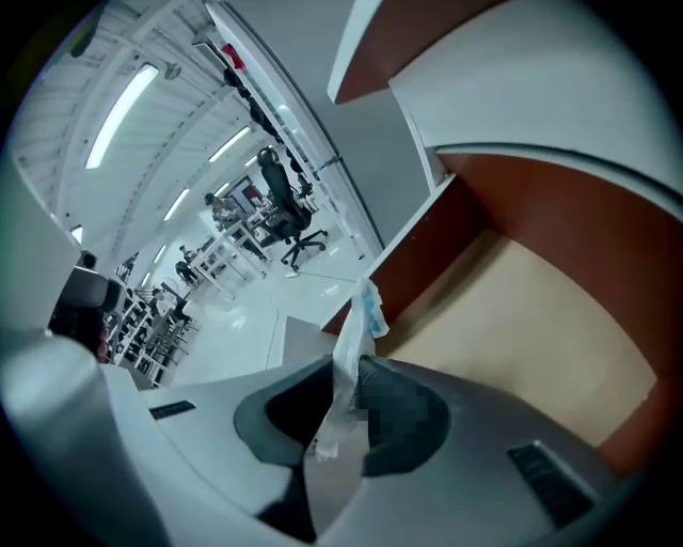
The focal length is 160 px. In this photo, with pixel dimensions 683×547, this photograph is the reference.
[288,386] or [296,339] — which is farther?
[296,339]

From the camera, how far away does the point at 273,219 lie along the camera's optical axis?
154.7 cm

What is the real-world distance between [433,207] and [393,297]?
144 millimetres

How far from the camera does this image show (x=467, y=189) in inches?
5.81

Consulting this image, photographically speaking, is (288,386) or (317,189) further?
(317,189)

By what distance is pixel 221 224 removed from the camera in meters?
2.620

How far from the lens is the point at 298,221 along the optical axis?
5.436 ft

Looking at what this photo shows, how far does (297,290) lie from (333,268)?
46.1 centimetres

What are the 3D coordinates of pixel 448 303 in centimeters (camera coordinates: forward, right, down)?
(21.9, 16.4, 4.5)

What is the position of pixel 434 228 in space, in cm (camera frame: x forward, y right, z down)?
(18.7, 12.0, -6.1)

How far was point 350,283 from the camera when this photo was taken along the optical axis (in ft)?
4.385

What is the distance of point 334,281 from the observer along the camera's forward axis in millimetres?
1455

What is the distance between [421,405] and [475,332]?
0.592 feet

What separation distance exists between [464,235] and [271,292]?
203.3cm

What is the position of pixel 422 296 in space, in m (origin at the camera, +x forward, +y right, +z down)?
(0.261, 0.138, 0.037)

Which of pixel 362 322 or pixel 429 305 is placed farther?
pixel 429 305

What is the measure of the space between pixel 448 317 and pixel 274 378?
240mm

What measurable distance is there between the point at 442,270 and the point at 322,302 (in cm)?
120.3

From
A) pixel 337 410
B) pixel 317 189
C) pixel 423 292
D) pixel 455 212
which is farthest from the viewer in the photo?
pixel 317 189

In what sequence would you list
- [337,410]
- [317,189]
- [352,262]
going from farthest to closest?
[352,262] > [317,189] > [337,410]

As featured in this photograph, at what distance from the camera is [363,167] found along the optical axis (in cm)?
48.9

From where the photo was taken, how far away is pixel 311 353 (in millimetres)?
229

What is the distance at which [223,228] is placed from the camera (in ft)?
8.684
